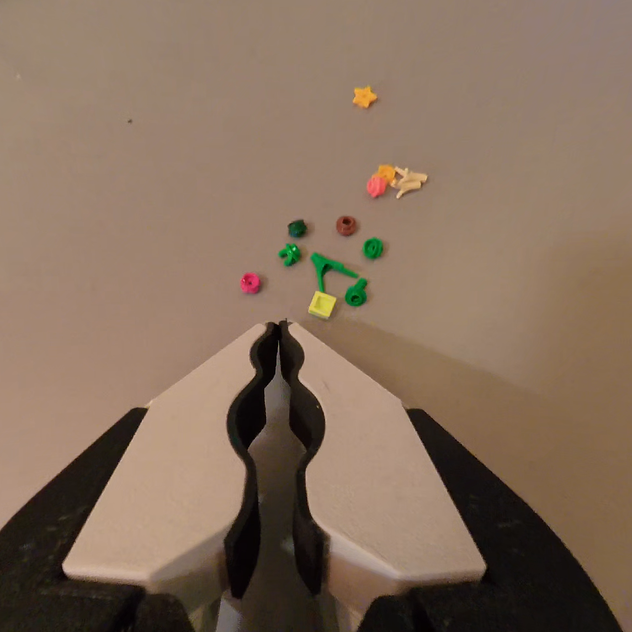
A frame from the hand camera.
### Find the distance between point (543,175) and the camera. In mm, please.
198 millimetres.

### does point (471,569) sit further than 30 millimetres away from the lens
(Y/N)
Y.

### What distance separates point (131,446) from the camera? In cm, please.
8.1 centimetres.

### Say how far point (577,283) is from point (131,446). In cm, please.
17.0 centimetres.

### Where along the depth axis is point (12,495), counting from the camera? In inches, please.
5.2 inches.

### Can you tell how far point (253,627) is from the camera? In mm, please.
125 millimetres.

